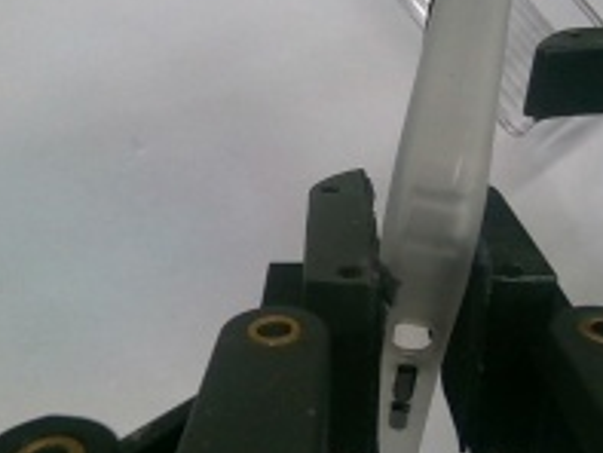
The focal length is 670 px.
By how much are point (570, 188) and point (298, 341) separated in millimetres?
297

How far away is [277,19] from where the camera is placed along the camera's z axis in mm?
301

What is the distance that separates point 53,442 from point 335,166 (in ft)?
0.738

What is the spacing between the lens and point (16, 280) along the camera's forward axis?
0.210m

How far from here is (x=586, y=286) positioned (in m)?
0.309

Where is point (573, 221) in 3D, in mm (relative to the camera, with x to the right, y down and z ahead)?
(136, -2, 324)

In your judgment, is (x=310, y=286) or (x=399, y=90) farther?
(x=399, y=90)

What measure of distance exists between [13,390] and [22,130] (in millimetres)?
89

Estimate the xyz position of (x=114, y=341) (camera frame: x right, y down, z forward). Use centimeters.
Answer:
(-5.9, 3.6, 21.4)

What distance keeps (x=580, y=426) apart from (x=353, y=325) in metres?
0.028

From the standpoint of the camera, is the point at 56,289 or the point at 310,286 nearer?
the point at 310,286

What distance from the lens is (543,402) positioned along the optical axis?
7.7 centimetres

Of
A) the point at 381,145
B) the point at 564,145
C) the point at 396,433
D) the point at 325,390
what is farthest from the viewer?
the point at 564,145

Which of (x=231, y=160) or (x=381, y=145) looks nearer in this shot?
(x=231, y=160)

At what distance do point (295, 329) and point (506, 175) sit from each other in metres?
0.265

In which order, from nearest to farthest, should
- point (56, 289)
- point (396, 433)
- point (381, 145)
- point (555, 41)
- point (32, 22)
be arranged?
point (396, 433) < point (555, 41) < point (56, 289) < point (32, 22) < point (381, 145)

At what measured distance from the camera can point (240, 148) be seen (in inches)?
10.41

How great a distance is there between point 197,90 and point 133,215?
0.207ft

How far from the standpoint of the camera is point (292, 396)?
2.53 inches

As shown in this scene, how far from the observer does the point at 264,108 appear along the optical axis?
0.910ft

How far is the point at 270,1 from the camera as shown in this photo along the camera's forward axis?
304mm

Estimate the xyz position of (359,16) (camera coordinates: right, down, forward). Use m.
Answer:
(0.029, -0.103, 0.323)

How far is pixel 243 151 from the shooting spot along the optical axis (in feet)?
0.866
